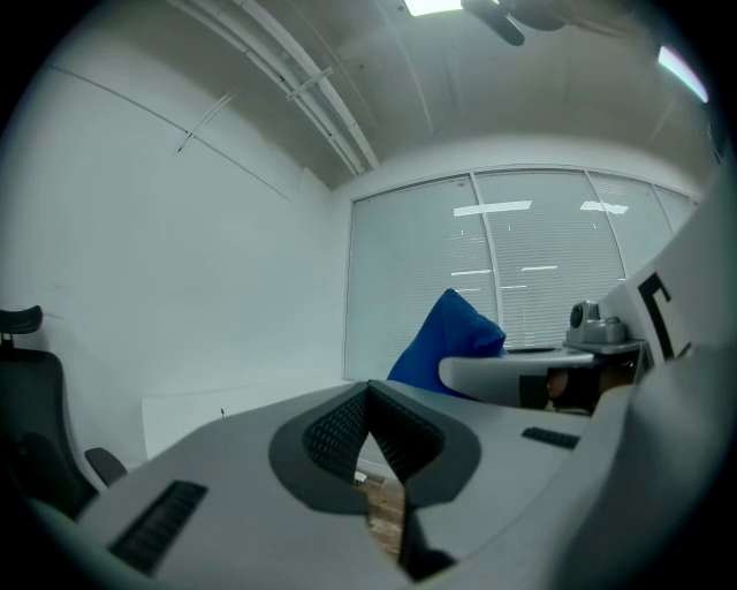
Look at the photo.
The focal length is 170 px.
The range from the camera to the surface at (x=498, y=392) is 0.08 m.
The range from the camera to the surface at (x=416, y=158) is 1.37 m.
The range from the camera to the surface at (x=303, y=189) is 1.35 m.
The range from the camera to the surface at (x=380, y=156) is 1.55 m.
